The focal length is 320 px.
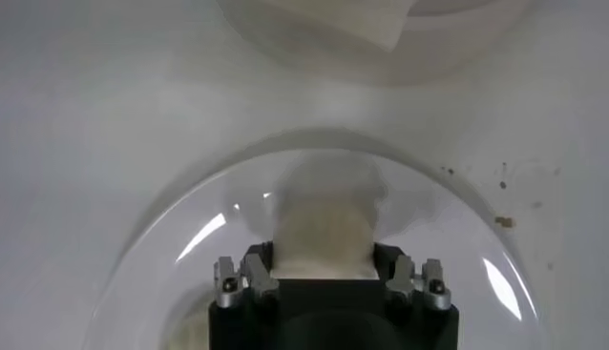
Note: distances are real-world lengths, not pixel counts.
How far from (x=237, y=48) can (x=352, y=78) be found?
0.10 m

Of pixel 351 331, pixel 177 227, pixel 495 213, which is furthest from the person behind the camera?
pixel 495 213

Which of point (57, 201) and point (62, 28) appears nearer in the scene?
point (57, 201)

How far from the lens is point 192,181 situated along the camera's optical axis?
0.820 ft

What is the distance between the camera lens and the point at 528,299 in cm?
22.3

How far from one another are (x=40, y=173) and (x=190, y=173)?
0.12 m

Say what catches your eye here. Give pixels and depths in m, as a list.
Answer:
- bun (324, 222): 0.229 m

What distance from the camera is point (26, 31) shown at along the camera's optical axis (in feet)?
0.88

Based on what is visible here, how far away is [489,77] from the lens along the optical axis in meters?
0.27

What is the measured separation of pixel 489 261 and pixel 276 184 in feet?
0.55

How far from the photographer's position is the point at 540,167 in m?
0.25

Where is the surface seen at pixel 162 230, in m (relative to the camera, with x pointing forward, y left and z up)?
(0.223, 0.100, -0.039)

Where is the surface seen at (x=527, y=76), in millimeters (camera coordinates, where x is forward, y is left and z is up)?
(267, -190, 84)

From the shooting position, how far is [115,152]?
0.830ft

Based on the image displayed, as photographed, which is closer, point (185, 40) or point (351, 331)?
point (351, 331)

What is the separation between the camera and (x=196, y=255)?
9.05 inches

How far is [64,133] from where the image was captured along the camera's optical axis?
0.26 meters

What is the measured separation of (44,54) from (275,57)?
0.19 metres
